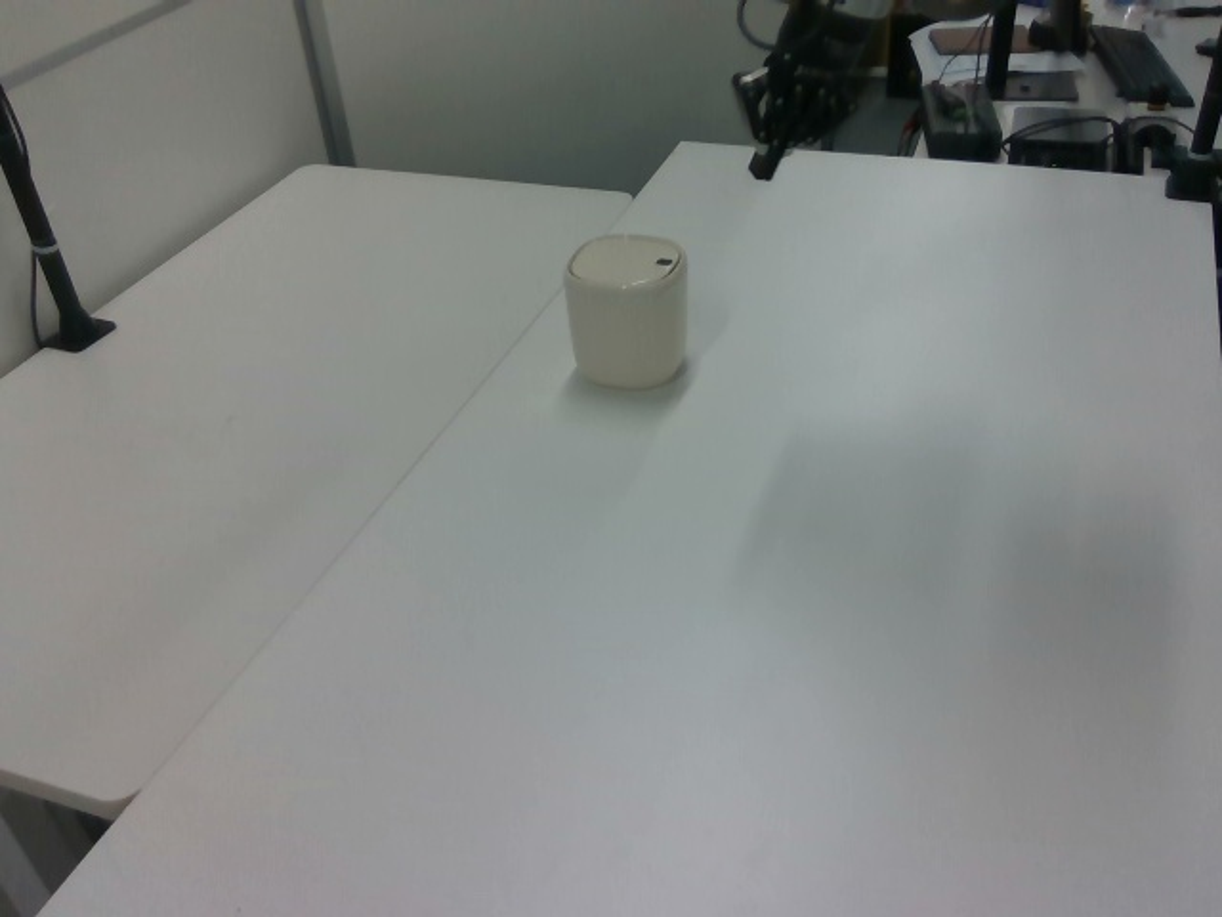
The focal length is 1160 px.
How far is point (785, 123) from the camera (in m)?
1.062
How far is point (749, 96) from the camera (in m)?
1.031
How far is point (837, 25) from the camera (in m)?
0.982
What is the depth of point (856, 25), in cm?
98.9
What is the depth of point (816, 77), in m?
1.043
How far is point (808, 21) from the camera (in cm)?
99.0
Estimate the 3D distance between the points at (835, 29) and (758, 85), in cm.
8.3
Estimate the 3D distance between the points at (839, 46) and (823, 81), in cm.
5.4
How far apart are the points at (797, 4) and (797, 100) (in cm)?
8.2
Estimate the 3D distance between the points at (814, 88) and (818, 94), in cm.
0.8
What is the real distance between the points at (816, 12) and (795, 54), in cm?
4.0
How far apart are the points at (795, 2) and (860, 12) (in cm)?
6.3
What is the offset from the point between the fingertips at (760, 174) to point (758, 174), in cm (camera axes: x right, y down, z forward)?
-0.3, 0.3, -1.0
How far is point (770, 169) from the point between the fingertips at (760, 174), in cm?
1.4
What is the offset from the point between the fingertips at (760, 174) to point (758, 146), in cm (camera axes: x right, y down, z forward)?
-0.5, -2.1, -2.4
